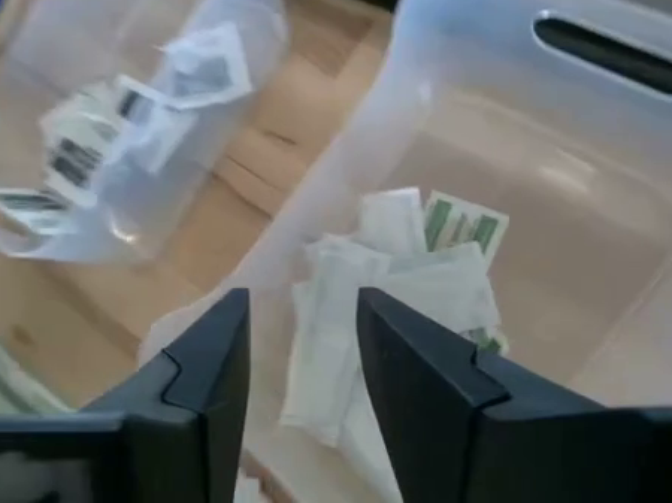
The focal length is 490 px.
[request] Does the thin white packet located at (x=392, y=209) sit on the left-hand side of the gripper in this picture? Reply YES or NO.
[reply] NO
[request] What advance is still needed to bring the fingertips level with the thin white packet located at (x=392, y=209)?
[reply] Close to 4.7 in.
